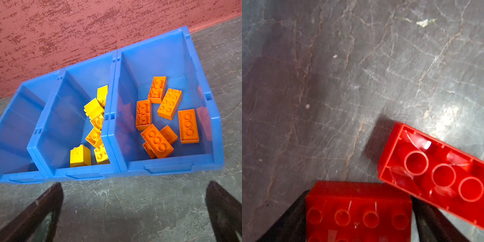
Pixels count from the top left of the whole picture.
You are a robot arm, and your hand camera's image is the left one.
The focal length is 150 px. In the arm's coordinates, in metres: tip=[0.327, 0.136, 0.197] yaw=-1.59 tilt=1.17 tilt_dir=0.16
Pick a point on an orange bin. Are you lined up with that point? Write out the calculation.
Orange bin: pixel (170, 166)
Where the gripper would land if lowered straight down: (176, 213)
Gap right in the image: about 0.009 m (measured parallel to the ground, though from here the point appears left of the landing spot)
Gap up in the image: about 0.052 m
Image right, in the arm's axes = (cos(yaw), sin(yaw)) = (cos(-1.59), sin(-1.59)) = (-0.019, -1.000)
Image up, in the arm's axes = (-sin(yaw), cos(yaw)) = (1.000, -0.019)
Move = gap right * image right + gap up * image up = 0.009 * (-0.019, -1.000) + 0.052 * (1.000, -0.019) = (0.052, -0.010) m
New position = tip + move = (0.327, 0.136) + (0.052, -0.010) = (0.379, 0.126) m
Length of the move = sqrt(0.052^2 + (-0.010)^2) = 0.053 m
Lined up (within 0.02 m)? 0.053 >= 0.02, so no
